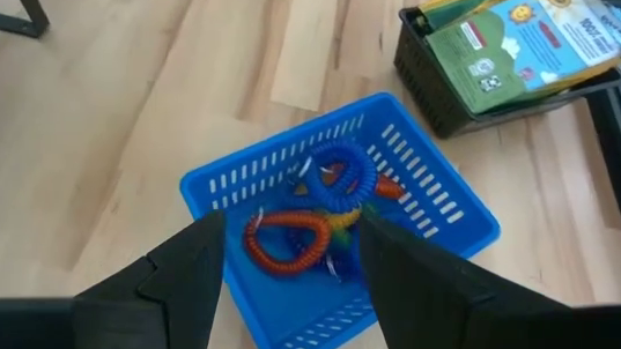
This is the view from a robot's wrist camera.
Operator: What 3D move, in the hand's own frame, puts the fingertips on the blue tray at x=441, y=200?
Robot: right: 10.2 centimetres, down: 5.2 centimetres, forward: 11.9 centimetres
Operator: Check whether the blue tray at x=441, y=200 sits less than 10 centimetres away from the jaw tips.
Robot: no
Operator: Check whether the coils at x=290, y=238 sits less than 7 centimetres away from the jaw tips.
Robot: no
